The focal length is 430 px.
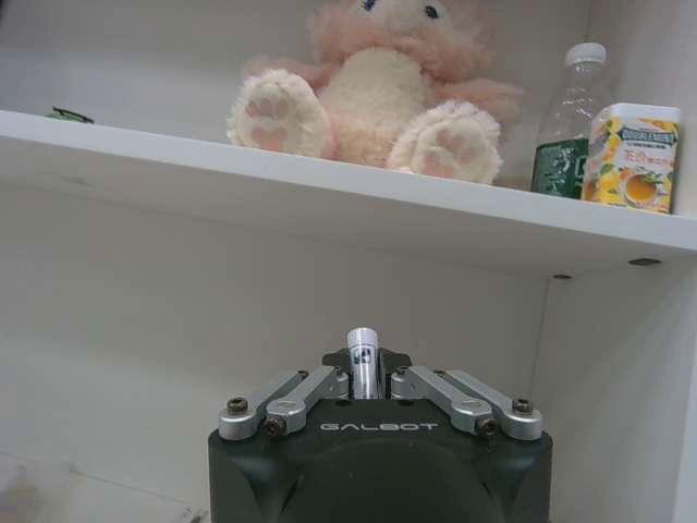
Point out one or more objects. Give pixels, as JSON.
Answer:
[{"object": "white-capped marker", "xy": [363, 345]}]

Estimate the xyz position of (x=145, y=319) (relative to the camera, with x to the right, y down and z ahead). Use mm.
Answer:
(-236, 65, 505)

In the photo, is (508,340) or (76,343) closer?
(508,340)

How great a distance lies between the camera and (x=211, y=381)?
1.599 ft

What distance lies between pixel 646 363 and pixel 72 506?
532mm

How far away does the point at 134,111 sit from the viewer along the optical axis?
1.757 feet

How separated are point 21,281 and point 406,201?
0.528m

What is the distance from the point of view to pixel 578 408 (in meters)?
0.342

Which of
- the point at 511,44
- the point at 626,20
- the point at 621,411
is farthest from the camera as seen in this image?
the point at 511,44

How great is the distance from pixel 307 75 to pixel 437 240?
0.193 metres

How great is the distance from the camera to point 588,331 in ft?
1.146

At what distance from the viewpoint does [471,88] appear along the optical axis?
37.5 cm

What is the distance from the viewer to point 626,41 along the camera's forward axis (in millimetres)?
375

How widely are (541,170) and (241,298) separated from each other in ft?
1.112

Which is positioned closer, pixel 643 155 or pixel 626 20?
pixel 643 155

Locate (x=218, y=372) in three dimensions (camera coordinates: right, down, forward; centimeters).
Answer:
(-14.4, 12.3, 48.8)

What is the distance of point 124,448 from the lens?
0.492 metres

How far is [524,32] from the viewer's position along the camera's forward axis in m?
0.489
